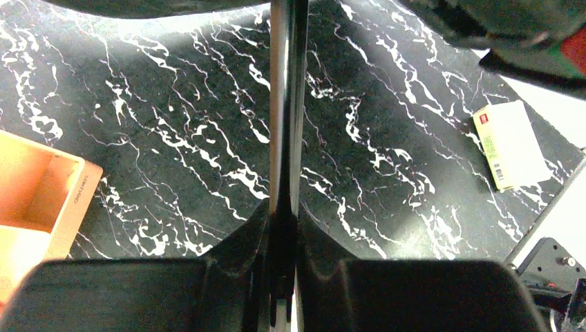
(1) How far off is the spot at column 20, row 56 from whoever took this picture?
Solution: 14.9 in
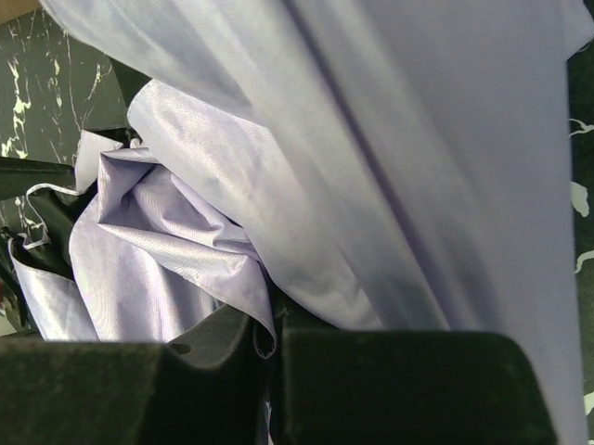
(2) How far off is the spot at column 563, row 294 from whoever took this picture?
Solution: 4.7 in
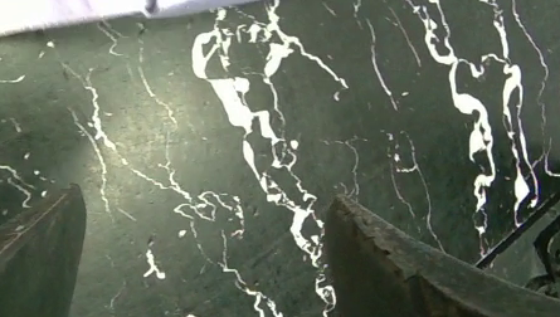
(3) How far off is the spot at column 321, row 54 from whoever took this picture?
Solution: 11.0 in
